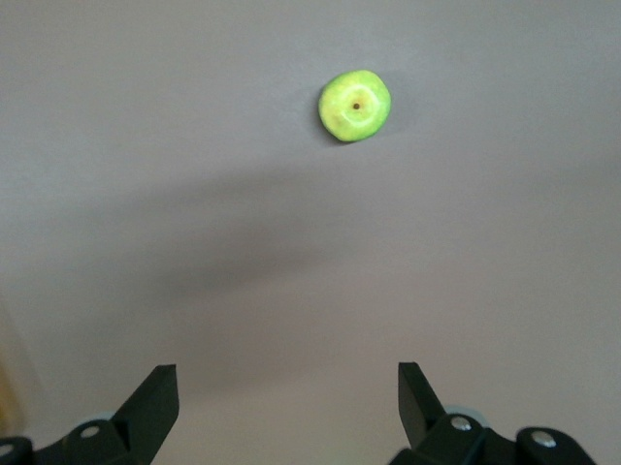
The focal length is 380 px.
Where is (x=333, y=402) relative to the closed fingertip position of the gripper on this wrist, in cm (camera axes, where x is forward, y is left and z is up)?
(41.5, -4.2, -20.1)

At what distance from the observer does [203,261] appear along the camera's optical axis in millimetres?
508

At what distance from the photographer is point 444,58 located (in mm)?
463

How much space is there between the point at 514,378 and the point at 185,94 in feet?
2.082

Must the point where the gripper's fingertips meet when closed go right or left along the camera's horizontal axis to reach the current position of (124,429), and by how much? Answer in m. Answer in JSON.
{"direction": "left", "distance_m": 0.046}

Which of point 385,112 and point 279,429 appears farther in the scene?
point 279,429

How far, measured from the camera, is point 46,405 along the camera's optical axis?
0.547 metres

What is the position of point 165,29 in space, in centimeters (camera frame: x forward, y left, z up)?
(43.5, 17.2, 24.0)

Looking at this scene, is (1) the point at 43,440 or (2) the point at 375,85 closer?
(2) the point at 375,85

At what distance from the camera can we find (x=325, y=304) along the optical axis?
536 millimetres

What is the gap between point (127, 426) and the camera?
113 millimetres

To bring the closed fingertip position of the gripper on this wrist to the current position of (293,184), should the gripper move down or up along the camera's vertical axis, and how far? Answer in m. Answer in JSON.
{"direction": "up", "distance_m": 0.124}

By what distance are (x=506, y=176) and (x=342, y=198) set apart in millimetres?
226

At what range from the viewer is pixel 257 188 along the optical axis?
19.23 inches

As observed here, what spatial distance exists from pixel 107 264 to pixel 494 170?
1.756 feet

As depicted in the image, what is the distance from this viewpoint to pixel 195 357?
54.4cm

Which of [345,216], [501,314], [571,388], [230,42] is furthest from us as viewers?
[571,388]

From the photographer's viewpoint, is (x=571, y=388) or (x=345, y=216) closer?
(x=345, y=216)

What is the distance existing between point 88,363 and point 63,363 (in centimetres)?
3.5

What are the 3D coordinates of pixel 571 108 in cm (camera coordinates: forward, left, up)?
(48.8, -34.0, 16.4)

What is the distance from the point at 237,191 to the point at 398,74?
251 mm

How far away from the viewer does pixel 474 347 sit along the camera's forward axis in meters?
0.570

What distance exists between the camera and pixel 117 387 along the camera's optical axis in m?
0.548

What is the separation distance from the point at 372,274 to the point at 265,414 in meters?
0.275

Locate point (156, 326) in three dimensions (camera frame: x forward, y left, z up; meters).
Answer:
(0.528, 0.220, -0.131)

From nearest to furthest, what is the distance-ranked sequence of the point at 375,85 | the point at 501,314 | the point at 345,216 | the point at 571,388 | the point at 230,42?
the point at 375,85 → the point at 230,42 → the point at 345,216 → the point at 501,314 → the point at 571,388

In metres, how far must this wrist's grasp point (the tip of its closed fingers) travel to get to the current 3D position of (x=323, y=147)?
0.361
